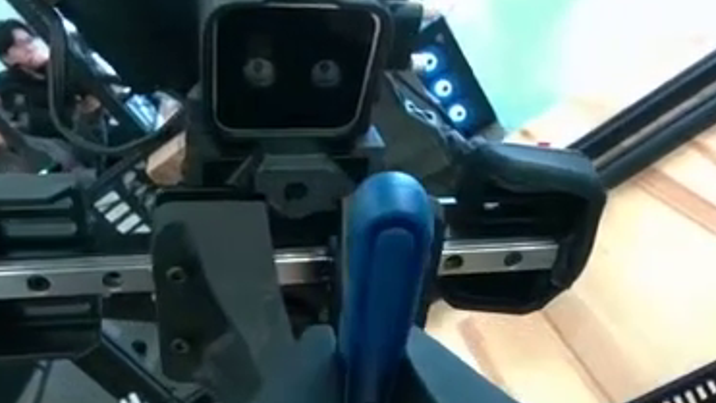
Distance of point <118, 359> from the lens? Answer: Roughly 59.1 cm.
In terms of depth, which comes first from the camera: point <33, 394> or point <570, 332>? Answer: Point <570, 332>, I think.
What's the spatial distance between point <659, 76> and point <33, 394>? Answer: Looks like 330.1 cm.
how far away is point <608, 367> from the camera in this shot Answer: About 48.1 cm.
